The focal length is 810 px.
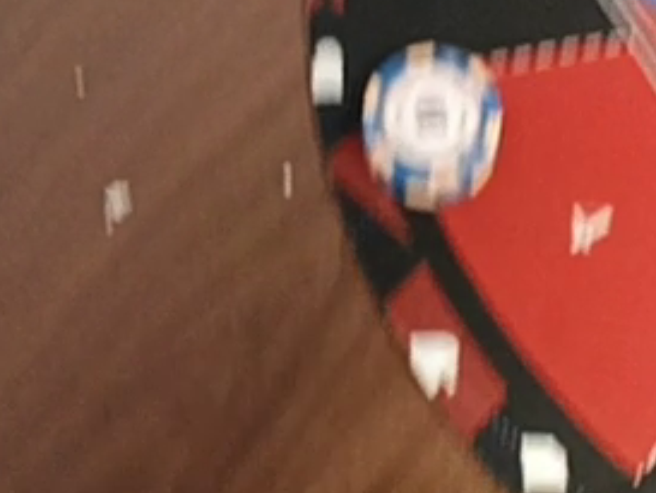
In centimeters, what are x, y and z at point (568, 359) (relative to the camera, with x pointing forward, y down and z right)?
(21.4, 3.1, 6.6)

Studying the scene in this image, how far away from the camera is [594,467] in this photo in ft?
0.675

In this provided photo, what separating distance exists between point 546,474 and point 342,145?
11.2 centimetres

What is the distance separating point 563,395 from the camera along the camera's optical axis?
0.695 feet

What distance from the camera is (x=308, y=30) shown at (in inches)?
10.03

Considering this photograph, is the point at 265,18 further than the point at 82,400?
Yes

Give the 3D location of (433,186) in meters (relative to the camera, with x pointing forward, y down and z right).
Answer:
(0.225, -0.017, 0.030)

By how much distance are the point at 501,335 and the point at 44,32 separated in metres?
0.190

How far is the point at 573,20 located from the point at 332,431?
14.6 centimetres

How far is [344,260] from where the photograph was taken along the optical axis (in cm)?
23.4

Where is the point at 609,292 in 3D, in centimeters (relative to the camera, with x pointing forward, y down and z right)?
(21.7, 1.3, 7.9)

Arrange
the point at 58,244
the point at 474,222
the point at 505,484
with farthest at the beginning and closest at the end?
the point at 58,244 > the point at 474,222 > the point at 505,484

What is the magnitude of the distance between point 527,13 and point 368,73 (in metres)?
0.054

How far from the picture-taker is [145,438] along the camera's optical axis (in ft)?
0.753

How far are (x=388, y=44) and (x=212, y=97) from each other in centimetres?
5.8

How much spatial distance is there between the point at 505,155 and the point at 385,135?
0.119 feet

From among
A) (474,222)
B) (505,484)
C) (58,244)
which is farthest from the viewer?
(58,244)

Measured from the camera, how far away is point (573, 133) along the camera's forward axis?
231 millimetres

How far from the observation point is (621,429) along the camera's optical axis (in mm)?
206

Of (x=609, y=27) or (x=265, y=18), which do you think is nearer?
(x=609, y=27)

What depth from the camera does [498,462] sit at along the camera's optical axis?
21.0 cm

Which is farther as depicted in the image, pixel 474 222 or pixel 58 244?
pixel 58 244

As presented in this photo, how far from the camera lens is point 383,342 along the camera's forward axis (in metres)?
0.226
